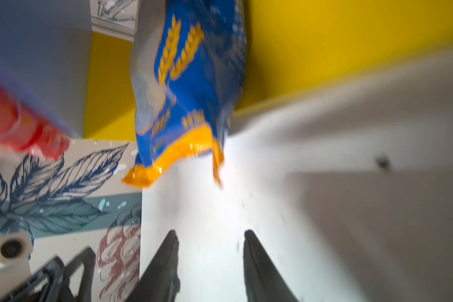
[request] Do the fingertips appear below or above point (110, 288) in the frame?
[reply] In the frame, the fingertips are above point (110, 288).
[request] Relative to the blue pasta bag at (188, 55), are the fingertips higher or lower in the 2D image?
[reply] The fingertips are lower in the 2D image.
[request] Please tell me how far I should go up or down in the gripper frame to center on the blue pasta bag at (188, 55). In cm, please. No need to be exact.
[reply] Roughly 8 centimetres up.
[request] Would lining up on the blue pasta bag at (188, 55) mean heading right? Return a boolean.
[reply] False
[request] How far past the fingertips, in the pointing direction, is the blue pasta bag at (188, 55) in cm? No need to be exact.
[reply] 5 centimetres more.
